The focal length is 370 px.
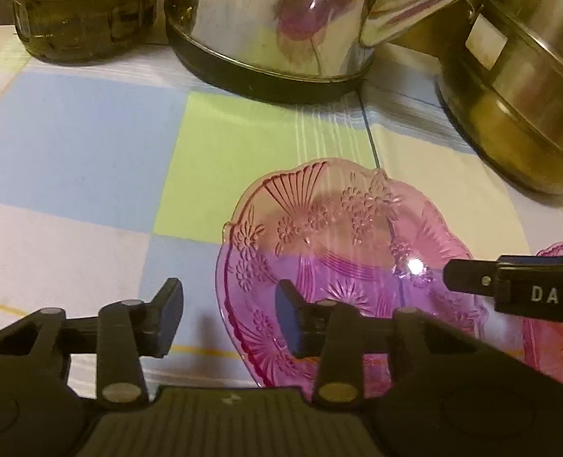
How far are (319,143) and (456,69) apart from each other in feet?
0.641

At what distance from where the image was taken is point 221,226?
24.8cm

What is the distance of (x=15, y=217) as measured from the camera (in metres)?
0.203

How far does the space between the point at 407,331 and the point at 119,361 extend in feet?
0.224

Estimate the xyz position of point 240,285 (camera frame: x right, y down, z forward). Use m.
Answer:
(-0.022, 0.031, 0.199)

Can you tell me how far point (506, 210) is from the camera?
0.339 meters

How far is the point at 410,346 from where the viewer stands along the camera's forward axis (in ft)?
0.264

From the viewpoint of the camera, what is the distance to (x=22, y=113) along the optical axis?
24.7 cm

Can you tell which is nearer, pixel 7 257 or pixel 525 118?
pixel 7 257

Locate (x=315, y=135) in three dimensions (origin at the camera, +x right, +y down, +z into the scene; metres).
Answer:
(0.031, -0.082, 0.323)

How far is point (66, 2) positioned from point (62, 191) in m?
0.171

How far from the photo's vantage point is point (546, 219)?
1.160 ft

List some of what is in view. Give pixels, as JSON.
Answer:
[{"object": "pink glass plate", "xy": [344, 259]}, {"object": "stacked steel steamer pot", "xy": [547, 46]}]

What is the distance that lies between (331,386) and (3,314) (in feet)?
0.663

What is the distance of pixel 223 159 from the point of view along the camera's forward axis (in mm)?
280

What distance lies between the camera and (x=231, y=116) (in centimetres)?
30.6
